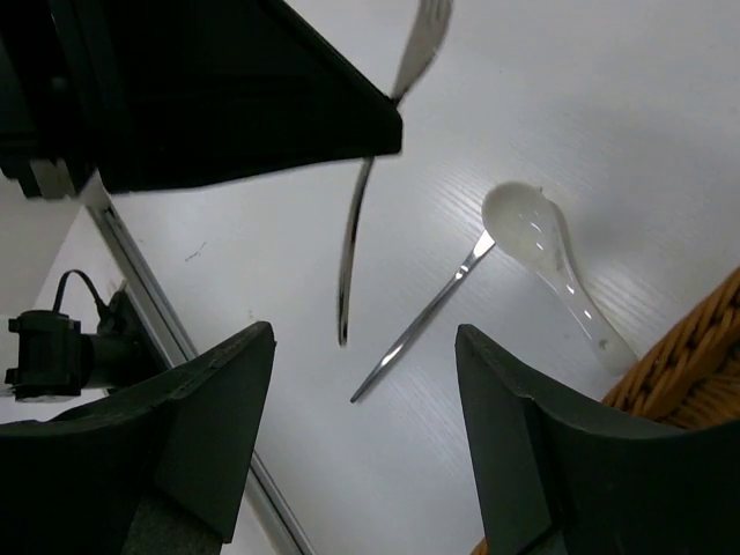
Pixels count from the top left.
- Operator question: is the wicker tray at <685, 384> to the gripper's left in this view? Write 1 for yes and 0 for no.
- 0
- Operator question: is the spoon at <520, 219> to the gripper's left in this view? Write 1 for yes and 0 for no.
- 0
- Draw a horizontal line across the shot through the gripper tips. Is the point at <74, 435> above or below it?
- In the shot, the point at <74, 435> is below the gripper tips.
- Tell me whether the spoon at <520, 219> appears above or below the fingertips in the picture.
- In the picture, the spoon at <520, 219> is above the fingertips.
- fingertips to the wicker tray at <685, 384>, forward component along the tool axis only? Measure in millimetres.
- About 19 millimetres, forward only.
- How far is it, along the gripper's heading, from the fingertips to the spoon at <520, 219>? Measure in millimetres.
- Estimated 140 millimetres.
